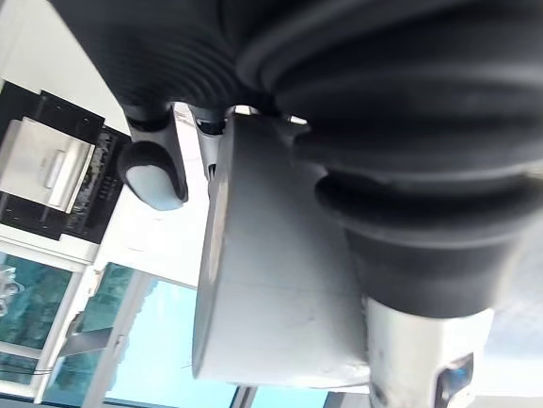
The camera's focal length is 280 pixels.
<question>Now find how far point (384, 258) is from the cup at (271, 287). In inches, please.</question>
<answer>approx. 1.3 inches</answer>
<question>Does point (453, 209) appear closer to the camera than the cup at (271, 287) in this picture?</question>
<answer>yes</answer>
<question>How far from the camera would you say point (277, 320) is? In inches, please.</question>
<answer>approx. 3.2 inches</answer>
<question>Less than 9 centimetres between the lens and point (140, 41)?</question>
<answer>yes</answer>
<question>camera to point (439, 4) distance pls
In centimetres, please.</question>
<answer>approx. 4.3 centimetres</answer>
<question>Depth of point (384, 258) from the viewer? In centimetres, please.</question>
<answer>approx. 6.2 centimetres</answer>
